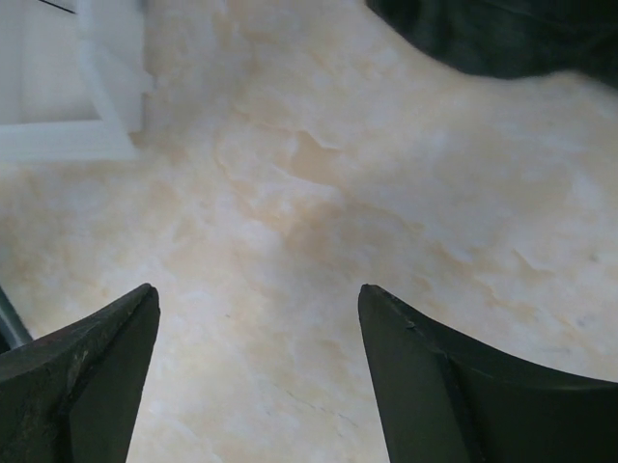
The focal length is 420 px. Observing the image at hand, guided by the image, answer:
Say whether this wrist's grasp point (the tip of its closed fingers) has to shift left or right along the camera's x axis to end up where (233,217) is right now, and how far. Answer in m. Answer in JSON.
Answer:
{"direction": "left", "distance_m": 0.034}

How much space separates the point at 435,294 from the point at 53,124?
261 millimetres

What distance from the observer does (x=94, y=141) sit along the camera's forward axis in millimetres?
251

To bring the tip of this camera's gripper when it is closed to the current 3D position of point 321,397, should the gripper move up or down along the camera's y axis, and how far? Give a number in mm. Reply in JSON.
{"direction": "down", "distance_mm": 87}

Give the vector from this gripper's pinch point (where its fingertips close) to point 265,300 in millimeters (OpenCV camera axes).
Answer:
(-12, 24, 129)

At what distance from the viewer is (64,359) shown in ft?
0.26

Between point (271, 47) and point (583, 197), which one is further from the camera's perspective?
point (271, 47)

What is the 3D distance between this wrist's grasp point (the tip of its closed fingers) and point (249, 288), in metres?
0.13

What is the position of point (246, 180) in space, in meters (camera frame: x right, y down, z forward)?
(-0.042, -0.034, 0.280)

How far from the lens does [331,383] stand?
271mm

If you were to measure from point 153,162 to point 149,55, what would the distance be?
0.255 ft

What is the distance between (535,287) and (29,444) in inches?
10.57

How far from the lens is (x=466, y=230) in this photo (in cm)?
26.6

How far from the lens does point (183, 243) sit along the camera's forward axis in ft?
0.93

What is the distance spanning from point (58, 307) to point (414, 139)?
27.6 centimetres

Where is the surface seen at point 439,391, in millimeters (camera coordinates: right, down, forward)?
(25, 31, 84)

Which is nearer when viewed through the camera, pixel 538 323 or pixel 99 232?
pixel 538 323

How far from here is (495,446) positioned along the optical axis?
0.07 meters

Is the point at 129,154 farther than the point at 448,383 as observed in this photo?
Yes

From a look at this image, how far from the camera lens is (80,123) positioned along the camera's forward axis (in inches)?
9.58

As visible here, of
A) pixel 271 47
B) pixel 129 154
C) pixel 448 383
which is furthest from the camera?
pixel 271 47

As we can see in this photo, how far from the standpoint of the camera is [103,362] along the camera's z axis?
93 mm

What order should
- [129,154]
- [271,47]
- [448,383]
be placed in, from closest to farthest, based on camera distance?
1. [448,383]
2. [129,154]
3. [271,47]

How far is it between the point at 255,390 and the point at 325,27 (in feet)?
0.81

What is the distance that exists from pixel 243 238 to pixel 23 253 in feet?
0.56

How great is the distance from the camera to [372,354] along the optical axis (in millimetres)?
133

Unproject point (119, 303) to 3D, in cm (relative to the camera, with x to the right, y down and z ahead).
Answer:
(-5.6, 2.1, 11.8)
